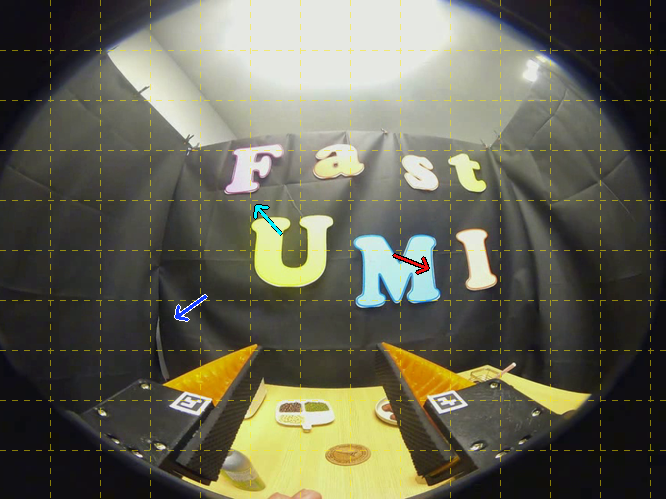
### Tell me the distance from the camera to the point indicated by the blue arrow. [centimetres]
approximately 73.7 centimetres

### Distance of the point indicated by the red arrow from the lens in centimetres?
approximately 85.4 centimetres

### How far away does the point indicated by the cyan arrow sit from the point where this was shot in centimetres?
approximately 91.8 centimetres

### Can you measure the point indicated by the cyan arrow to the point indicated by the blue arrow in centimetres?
approximately 64.7 centimetres

